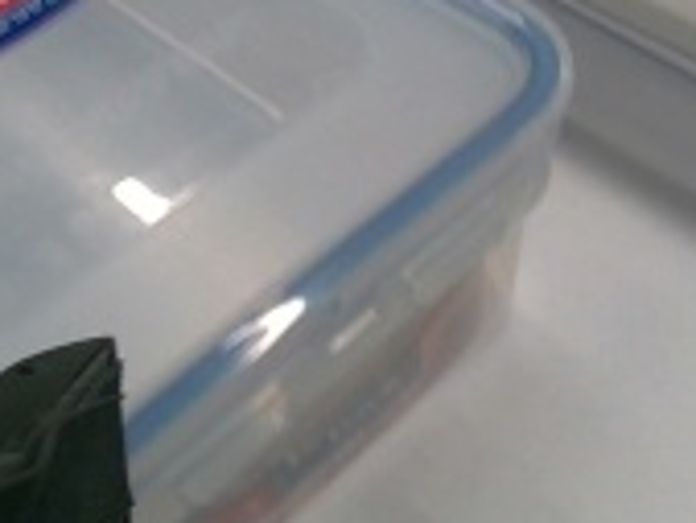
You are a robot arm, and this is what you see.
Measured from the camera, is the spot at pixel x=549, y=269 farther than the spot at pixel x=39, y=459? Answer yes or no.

yes

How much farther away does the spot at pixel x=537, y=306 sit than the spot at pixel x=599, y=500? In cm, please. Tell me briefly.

The spot at pixel x=537, y=306 is 2.8 cm farther back.

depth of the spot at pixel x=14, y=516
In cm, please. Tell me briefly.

6.8 cm, roughly.

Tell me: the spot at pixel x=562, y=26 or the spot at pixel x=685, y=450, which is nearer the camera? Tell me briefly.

The nearer one is the spot at pixel x=685, y=450.

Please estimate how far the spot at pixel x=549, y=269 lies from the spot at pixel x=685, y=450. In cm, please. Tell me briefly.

My estimate is 5.1 cm.

